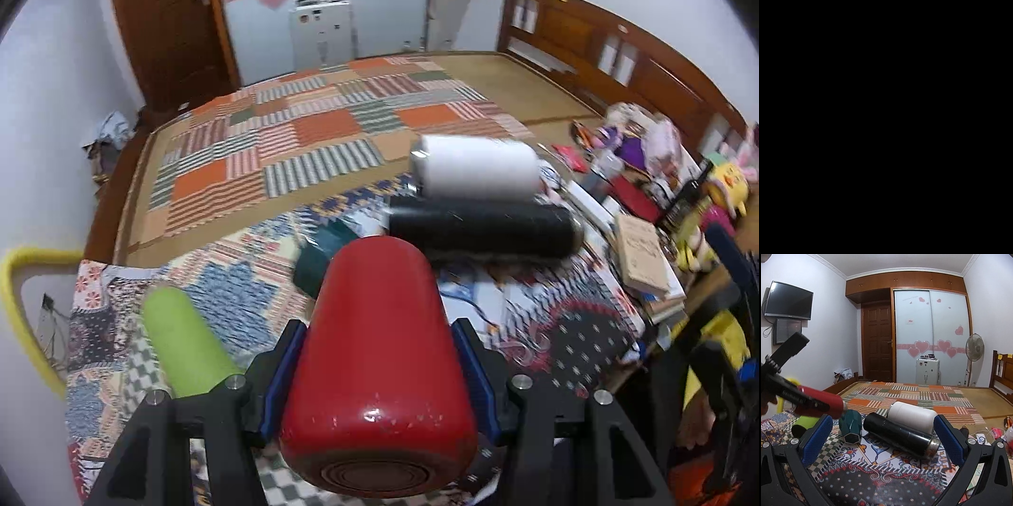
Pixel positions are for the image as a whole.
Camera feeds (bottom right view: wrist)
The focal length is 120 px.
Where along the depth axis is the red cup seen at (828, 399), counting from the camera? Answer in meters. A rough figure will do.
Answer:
0.21
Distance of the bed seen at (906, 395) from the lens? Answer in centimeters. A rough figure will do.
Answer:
110
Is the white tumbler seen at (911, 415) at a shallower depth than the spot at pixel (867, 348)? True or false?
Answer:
True.
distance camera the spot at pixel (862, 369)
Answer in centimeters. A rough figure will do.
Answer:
309
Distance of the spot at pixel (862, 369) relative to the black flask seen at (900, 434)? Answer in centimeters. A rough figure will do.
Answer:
294
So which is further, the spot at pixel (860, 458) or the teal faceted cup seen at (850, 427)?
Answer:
teal faceted cup seen at (850, 427)
